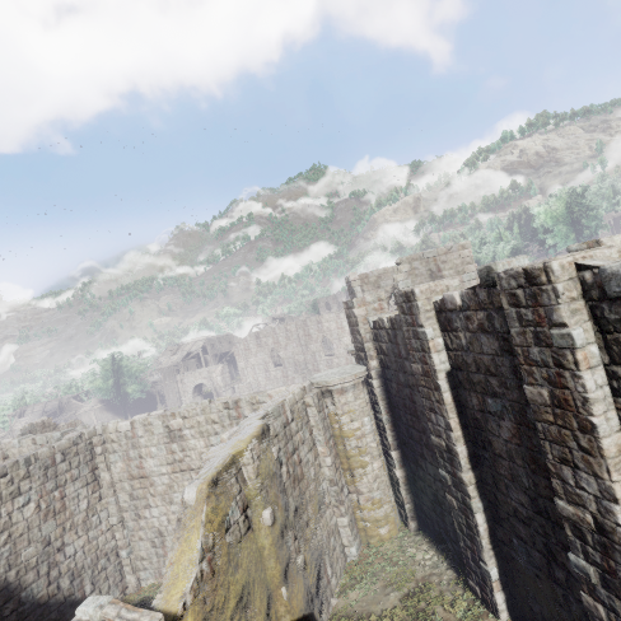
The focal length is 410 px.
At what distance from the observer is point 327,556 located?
12900mm

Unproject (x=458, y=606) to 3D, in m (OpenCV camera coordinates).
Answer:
(3.88, 7.71, 10.53)

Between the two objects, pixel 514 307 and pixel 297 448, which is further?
pixel 297 448

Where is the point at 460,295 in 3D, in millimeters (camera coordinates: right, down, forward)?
(3316, -314, 8828)

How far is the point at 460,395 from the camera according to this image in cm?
984

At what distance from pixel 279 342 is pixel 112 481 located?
1617 inches

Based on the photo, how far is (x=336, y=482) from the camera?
14.1 meters

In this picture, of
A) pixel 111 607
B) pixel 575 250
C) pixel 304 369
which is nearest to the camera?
pixel 111 607

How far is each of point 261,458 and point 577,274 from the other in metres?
7.71

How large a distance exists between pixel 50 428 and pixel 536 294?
2903 centimetres

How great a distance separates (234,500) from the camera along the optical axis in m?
8.96

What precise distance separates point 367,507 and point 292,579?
5406mm

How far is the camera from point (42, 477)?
15.3 meters

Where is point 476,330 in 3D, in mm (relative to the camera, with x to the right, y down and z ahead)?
(3570, 431, 8552)

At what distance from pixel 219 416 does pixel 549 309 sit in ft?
41.4

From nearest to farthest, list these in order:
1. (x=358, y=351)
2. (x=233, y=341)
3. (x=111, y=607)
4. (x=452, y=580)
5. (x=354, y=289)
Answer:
(x=111, y=607), (x=452, y=580), (x=358, y=351), (x=354, y=289), (x=233, y=341)

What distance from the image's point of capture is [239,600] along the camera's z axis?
8303mm

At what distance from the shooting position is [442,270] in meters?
21.2

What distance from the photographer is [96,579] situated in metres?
16.2

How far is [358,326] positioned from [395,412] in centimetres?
335

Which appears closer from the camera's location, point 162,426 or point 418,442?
point 418,442

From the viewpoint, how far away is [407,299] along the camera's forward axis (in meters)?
10.4

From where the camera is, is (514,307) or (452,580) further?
(452,580)
